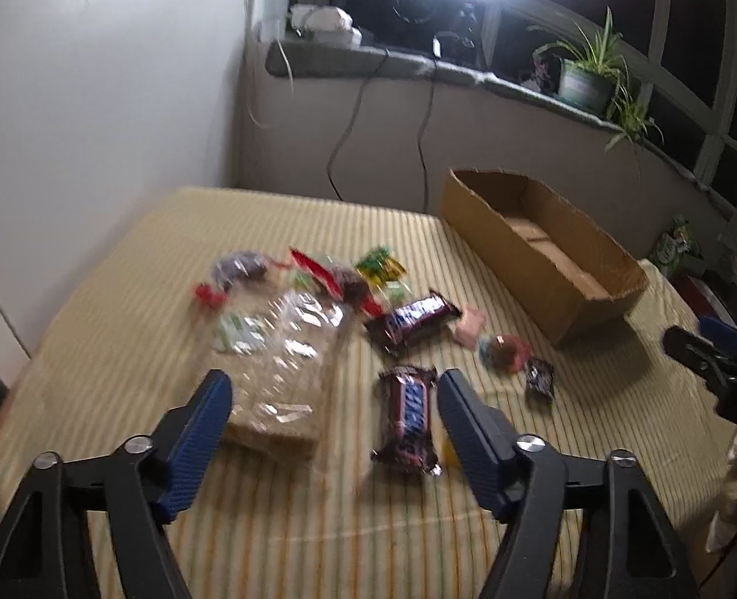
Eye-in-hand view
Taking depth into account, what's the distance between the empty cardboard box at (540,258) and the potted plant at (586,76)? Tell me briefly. Looks like 25.9 inches.
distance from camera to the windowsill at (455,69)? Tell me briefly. 22.1 inches, roughly.
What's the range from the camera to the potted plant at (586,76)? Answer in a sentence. It's about 22.5 inches away.
